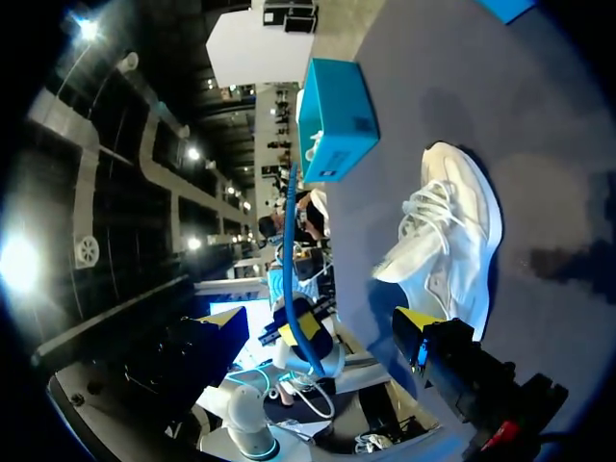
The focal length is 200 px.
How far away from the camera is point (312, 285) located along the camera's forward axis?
3.187 metres

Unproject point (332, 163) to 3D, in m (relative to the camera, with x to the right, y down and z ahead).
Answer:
(0.033, -0.220, 0.578)

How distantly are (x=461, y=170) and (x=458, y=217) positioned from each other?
55 mm

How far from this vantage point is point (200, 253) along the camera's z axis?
6.390m

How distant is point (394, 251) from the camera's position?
0.207 metres

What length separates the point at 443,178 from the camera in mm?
201

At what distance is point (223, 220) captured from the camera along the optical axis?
23.296 ft

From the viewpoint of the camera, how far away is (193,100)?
197.28 inches

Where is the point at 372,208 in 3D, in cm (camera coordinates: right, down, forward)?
(14.0, -7.7, 53.3)

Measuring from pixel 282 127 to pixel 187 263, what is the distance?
6.010 m

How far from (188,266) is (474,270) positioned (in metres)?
7.699

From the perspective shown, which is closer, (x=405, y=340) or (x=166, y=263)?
(x=405, y=340)

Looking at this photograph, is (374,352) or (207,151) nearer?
(374,352)

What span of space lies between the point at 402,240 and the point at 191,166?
8131mm

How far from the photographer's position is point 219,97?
5.397m

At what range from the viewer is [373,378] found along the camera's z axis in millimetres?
1203

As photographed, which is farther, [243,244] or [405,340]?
[243,244]

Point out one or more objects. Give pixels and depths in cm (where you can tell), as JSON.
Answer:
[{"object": "insole", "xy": [291, 270]}, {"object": "shoe", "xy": [452, 232], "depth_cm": 18.4}]
